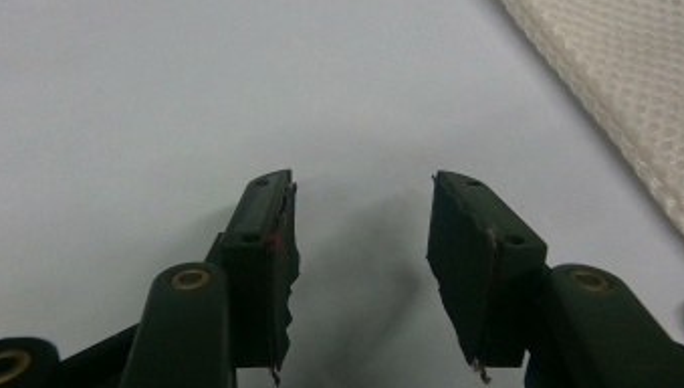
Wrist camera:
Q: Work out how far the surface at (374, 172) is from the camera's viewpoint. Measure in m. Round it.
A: 0.14 metres
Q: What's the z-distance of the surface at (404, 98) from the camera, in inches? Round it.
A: 6 inches
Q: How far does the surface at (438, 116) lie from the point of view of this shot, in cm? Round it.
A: 15 centimetres
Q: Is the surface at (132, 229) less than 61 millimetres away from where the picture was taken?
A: No
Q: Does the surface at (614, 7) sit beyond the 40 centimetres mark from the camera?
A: No
